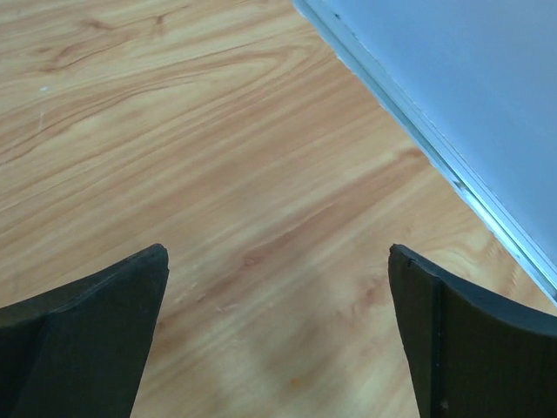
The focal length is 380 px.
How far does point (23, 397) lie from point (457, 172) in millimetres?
295

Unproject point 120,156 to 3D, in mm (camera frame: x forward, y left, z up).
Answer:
(213, 89, 30)

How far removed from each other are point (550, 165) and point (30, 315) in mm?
326

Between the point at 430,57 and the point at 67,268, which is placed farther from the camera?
the point at 430,57

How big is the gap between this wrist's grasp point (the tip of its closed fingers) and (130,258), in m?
0.05

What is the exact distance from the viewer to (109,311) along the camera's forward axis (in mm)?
104

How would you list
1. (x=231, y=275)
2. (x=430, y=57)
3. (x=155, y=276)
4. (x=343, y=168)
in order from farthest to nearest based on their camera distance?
(x=430, y=57), (x=343, y=168), (x=231, y=275), (x=155, y=276)

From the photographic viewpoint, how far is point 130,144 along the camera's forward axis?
0.22m

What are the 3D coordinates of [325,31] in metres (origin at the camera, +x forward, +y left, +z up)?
(0.321, -0.040, 0.153)

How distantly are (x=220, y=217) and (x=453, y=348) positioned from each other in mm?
146

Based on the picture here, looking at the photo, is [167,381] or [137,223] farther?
[137,223]

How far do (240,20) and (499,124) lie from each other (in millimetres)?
216

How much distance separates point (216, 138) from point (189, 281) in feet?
0.29

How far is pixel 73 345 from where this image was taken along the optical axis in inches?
3.45

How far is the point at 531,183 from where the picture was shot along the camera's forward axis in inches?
11.50

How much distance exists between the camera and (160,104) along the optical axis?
9.10 inches

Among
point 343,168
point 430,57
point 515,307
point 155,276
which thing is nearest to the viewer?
point 515,307

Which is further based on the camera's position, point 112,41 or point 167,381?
point 112,41

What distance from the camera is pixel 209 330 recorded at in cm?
18.7

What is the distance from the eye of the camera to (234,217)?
0.699 ft

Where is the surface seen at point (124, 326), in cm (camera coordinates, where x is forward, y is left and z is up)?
(11.2, 4.6, -3.5)

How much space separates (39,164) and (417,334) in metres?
0.20

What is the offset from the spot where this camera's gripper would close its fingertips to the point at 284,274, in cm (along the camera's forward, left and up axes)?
(5.7, -0.4, -1.7)

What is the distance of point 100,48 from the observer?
23.8 centimetres

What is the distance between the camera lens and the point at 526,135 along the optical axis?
0.904 feet

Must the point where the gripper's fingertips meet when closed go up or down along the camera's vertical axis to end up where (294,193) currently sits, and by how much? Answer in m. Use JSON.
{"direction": "up", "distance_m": 0.028}

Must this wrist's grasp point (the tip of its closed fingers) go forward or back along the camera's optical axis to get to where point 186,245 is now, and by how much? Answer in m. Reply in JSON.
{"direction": "forward", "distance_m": 0.052}
